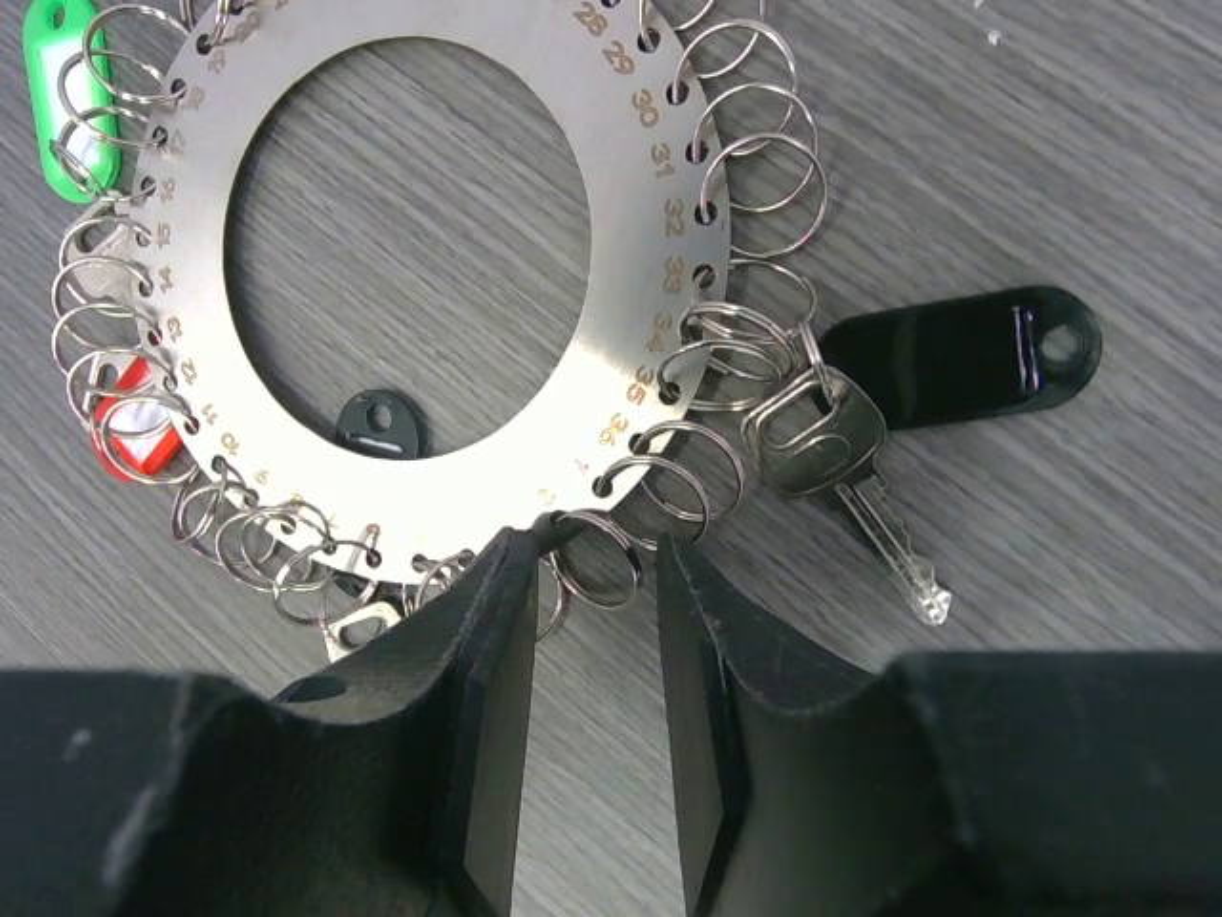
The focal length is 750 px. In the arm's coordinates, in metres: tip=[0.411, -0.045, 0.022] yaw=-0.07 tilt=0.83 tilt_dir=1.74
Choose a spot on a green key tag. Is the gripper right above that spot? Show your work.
Green key tag: pixel (52, 33)
Spot straight below the gripper: (607, 545)
Error right in the image ≈ -0.137 m
Error up in the image ≈ 0.118 m
Image right, in the arm's axes = (cos(yaw), sin(yaw)) = (cos(-0.07), sin(-0.07)) = (0.998, -0.070)
Image up, in the arm's axes = (-sin(yaw), cos(yaw)) = (0.070, 0.998)
Move = error right × image right + error up × image up = -0.137 × (0.998, -0.070) + 0.118 × (0.070, 0.998) = (-0.128, 0.127) m
Target = tip + move = (0.411, -0.045) + (-0.128, 0.127) = (0.283, 0.082) m
Distance to move = √((-0.128)² + 0.127²) = 0.180 m
Lined up (within 0.02 m)? 0.180 ≥ 0.02, so no
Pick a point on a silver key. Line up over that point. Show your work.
Silver key: pixel (825, 463)
Spot straight below the gripper: (607, 545)
Error right in the image ≈ 0.044 m
Error up in the image ≈ 0.019 m
Image right, in the arm's axes = (cos(yaw), sin(yaw)) = (cos(-0.07), sin(-0.07)) = (0.998, -0.070)
Image up, in the arm's axes = (-sin(yaw), cos(yaw)) = (0.070, 0.998)
Move = error right × image right + error up × image up = 0.044 × (0.998, -0.070) + 0.019 × (0.070, 0.998) = (0.045, 0.016) m
Target = tip + move = (0.411, -0.045) + (0.045, 0.016) = (0.456, -0.029) m
Distance to move = √(0.045² + 0.016²) = 0.048 m
Lined up already (within 0.02 m)? 0.048 ≥ 0.02, so no
